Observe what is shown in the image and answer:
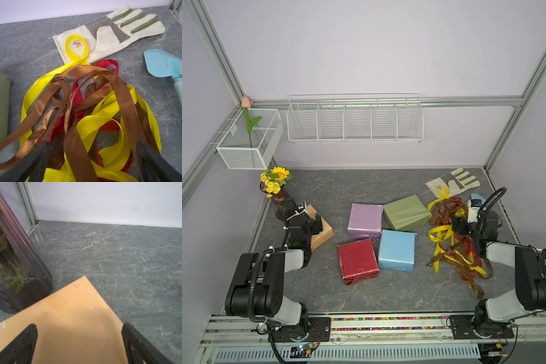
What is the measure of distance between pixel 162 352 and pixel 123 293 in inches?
3.68

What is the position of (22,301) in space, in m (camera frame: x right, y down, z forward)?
(-0.109, 0.043, 0.149)

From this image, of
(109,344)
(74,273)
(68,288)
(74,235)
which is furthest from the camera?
(74,235)

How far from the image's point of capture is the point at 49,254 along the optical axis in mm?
270

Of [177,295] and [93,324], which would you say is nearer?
[93,324]

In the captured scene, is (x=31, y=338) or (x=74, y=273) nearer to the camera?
(x=31, y=338)

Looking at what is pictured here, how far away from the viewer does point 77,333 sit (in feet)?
0.357

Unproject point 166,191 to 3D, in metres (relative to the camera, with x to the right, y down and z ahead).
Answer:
(0.222, -0.230, 0.338)

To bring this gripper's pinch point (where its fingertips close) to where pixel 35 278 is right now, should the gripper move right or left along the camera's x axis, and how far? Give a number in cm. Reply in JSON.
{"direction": "left", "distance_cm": 7.6}

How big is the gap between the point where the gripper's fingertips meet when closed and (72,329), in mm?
19

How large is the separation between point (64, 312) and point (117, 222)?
1.216 ft

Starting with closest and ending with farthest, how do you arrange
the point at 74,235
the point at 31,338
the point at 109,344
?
the point at 31,338, the point at 109,344, the point at 74,235

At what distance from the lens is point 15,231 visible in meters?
0.111

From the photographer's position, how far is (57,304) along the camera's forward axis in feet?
0.410

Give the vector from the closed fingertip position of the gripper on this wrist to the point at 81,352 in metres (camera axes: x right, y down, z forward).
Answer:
(0.004, 0.023, 0.005)

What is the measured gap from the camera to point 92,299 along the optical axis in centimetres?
13.4

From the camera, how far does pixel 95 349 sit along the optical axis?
10.3 cm

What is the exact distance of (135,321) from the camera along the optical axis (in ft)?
0.608

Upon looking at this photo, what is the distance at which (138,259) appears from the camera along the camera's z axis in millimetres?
276

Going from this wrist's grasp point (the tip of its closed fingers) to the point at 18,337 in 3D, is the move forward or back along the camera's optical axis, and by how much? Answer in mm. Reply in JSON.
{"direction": "back", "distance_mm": 27}

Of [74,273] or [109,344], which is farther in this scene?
[74,273]

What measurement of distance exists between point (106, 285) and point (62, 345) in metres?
0.144

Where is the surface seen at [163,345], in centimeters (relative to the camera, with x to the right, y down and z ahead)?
(10.5, 10.1, 16.8)

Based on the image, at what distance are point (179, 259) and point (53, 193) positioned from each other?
431 millimetres

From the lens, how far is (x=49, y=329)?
10.8 centimetres

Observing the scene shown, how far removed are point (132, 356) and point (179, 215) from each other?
0.461 metres

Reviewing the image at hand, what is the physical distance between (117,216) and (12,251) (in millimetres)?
378
